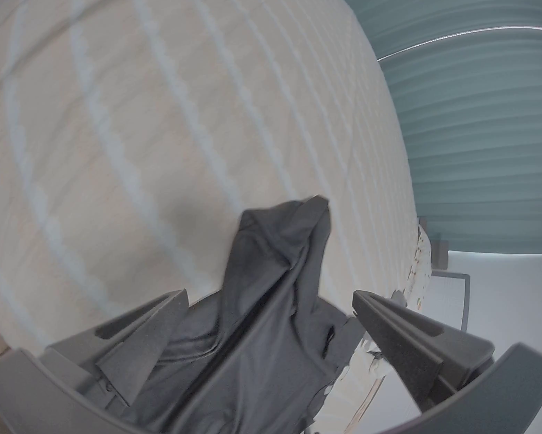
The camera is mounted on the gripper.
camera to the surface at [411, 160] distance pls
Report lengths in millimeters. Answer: 1152 millimeters
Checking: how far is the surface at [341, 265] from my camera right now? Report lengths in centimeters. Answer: 32.1 centimeters
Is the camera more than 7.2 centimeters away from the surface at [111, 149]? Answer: yep
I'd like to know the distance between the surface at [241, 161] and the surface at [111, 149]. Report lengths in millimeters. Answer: 122 millimeters
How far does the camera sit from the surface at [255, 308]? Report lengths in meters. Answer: 0.194 meters
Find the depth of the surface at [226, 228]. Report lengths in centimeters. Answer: 17.5 centimeters
